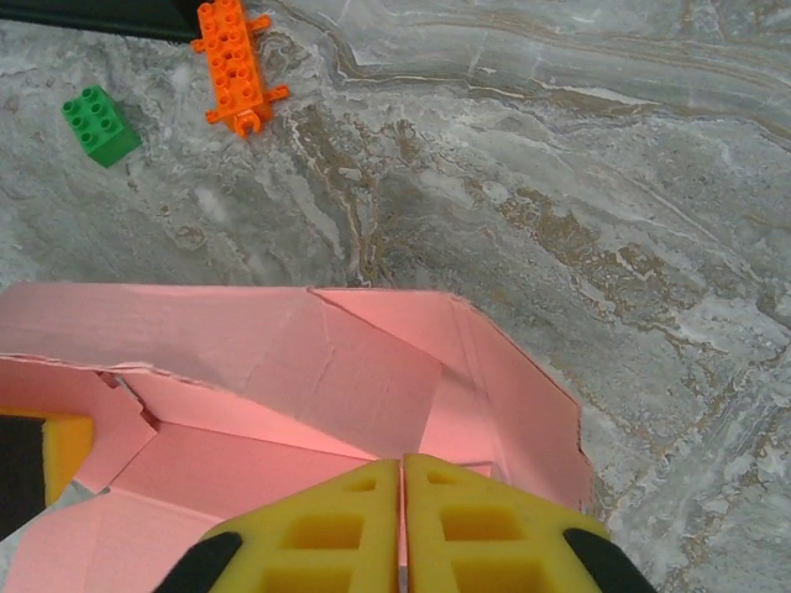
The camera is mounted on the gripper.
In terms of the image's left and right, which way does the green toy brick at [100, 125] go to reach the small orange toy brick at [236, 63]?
right
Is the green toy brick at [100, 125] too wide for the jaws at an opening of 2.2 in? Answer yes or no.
no
